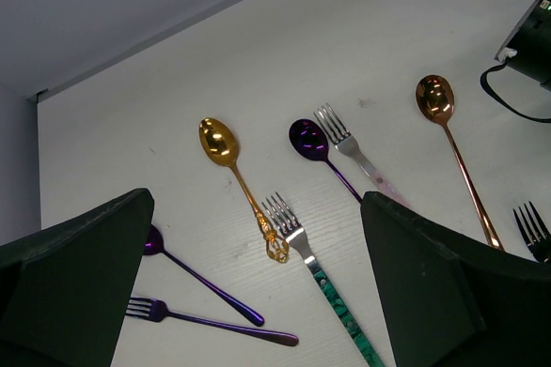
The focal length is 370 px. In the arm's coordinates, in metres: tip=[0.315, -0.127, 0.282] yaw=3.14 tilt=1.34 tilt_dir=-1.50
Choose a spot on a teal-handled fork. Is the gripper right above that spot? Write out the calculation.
Teal-handled fork: pixel (280, 213)
Going straight down, the gripper lands at: (335, 279)
Gap right in the picture ≈ -0.057 m
Gap up in the picture ≈ 0.074 m
Picture right, in the arm's axes = (cos(yaw), sin(yaw)) = (cos(3.14), sin(3.14)) = (-1.000, 0.002)
Picture up, in the arm's axes = (-sin(yaw), cos(yaw)) = (-0.002, -1.000)
Move = gap right × picture right + gap up × picture up = -0.057 × (-1.000, 0.002) + 0.074 × (-0.002, -1.000) = (0.057, -0.074) m
New position = tip + move = (0.315, -0.127) + (0.057, -0.074) = (0.372, -0.201) m
Length of the move = √(0.057² + (-0.074)²) = 0.093 m
Lined up (within 0.02 m)? 0.093 ≥ 0.02, so no
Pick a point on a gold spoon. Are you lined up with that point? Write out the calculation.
Gold spoon: pixel (218, 141)
Going straight down, the gripper lands at: (335, 279)
Gap right in the picture ≈ -0.129 m
Gap up in the picture ≈ 0.164 m
Picture right, in the arm's axes = (cos(yaw), sin(yaw)) = (cos(3.14), sin(3.14)) = (-1.000, 0.002)
Picture up, in the arm's axes = (-sin(yaw), cos(yaw)) = (-0.002, -1.000)
Move = gap right × picture right + gap up × picture up = -0.129 × (-1.000, 0.002) + 0.164 × (-0.002, -1.000) = (0.129, -0.164) m
New position = tip + move = (0.315, -0.127) + (0.129, -0.164) = (0.444, -0.291) m
Length of the move = √(0.129² + (-0.164)²) = 0.209 m
Lined up (within 0.02 m)? 0.209 ≥ 0.02, so no
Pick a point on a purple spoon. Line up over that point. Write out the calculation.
Purple spoon: pixel (307, 138)
Going straight down, the gripper lands at: (335, 279)
Gap right in the picture ≈ -0.018 m
Gap up in the picture ≈ 0.154 m
Picture right, in the arm's axes = (cos(yaw), sin(yaw)) = (cos(3.14), sin(3.14)) = (-1.000, 0.002)
Picture up, in the arm's axes = (-sin(yaw), cos(yaw)) = (-0.002, -1.000)
Move = gap right × picture right + gap up × picture up = -0.018 × (-1.000, 0.002) + 0.154 × (-0.002, -1.000) = (0.018, -0.154) m
New position = tip + move = (0.315, -0.127) + (0.018, -0.154) = (0.333, -0.281) m
Length of the move = √(0.018² + (-0.154)²) = 0.155 m
Lined up before the move (within 0.02 m)? 0.155 ≥ 0.02, so no
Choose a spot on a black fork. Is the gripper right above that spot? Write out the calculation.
Black fork: pixel (546, 251)
Going straight down, the gripper lands at: (335, 279)
Gap right in the picture ≈ 0.196 m
Gap up in the picture ≈ 0.017 m
Picture right, in the arm's axes = (cos(yaw), sin(yaw)) = (cos(3.14), sin(3.14)) = (-1.000, 0.002)
Picture up, in the arm's axes = (-sin(yaw), cos(yaw)) = (-0.002, -1.000)
Move = gap right × picture right + gap up × picture up = 0.196 × (-1.000, 0.002) + 0.017 × (-0.002, -1.000) = (-0.196, -0.017) m
New position = tip + move = (0.315, -0.127) + (-0.196, -0.017) = (0.119, -0.144) m
Length of the move = √((-0.196)² + (-0.017)²) = 0.197 m
Lined up (within 0.02 m)? 0.197 ≥ 0.02, so no
